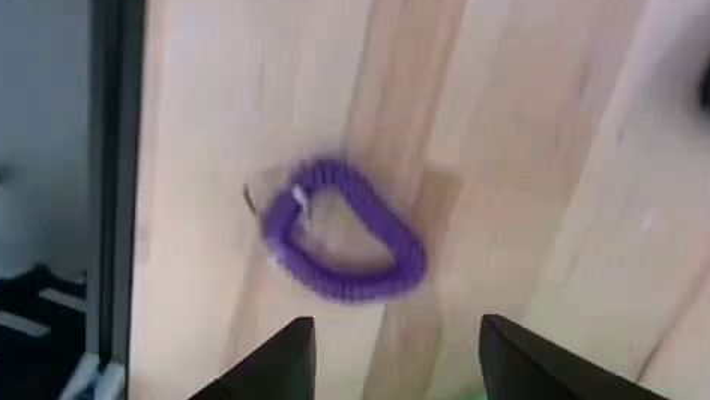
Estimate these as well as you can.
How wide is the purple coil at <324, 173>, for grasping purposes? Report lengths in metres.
Roughly 0.048 meters.

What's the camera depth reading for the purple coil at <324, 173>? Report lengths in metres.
Roughly 0.149 meters.

